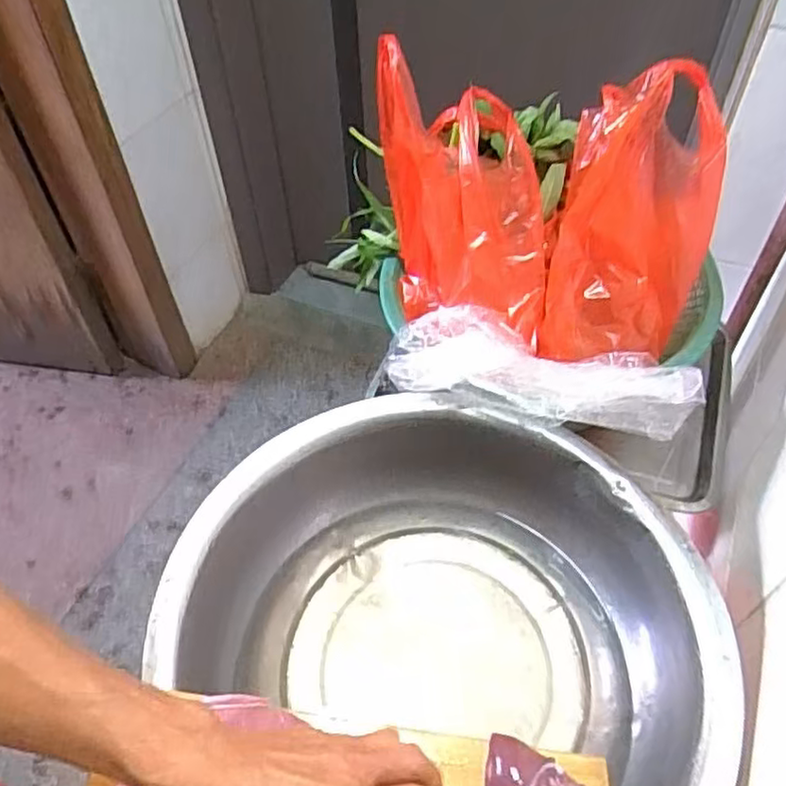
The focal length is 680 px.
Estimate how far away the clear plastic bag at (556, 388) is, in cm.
63.5
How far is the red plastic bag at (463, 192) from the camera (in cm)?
68.2
